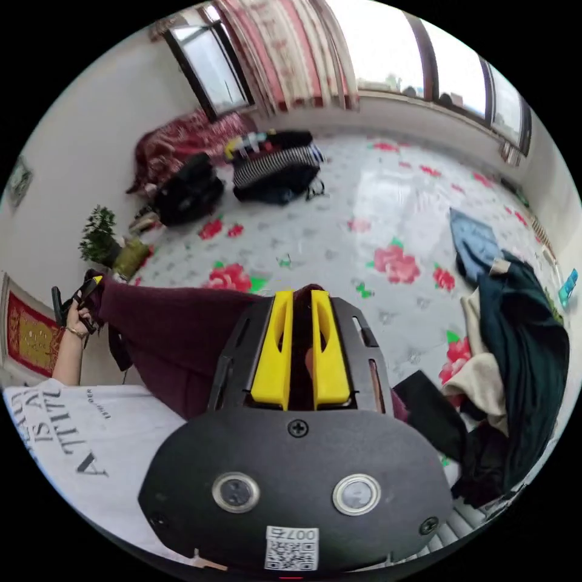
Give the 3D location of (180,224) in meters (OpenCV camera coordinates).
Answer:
(-0.854, -0.560, 1.072)

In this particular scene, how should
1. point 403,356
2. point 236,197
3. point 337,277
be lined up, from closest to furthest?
point 403,356
point 337,277
point 236,197

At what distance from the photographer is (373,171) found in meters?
0.868

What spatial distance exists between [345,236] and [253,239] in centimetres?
42.5

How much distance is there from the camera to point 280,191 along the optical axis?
0.819 meters

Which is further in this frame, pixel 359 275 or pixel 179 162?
pixel 179 162

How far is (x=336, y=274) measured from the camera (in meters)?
0.597

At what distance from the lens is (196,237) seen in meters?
0.922

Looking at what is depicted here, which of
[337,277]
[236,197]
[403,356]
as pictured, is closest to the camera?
[403,356]

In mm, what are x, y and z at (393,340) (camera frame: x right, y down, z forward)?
(314, 134, 457)

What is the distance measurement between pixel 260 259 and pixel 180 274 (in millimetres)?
482

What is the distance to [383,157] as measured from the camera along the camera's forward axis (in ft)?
3.130

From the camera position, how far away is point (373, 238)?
0.632 metres

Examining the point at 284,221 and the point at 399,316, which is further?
the point at 284,221

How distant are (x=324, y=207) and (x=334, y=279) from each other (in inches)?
17.01

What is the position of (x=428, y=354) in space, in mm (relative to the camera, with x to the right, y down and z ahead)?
(427, 180, 407)

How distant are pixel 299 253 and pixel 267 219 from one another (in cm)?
31.2

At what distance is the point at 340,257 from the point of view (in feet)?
2.048

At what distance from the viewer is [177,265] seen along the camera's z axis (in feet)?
2.797

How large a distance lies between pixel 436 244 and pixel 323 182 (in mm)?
712

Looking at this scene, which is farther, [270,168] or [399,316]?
[270,168]

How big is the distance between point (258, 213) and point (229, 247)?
26.0 cm

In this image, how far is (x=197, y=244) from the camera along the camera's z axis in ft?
2.915
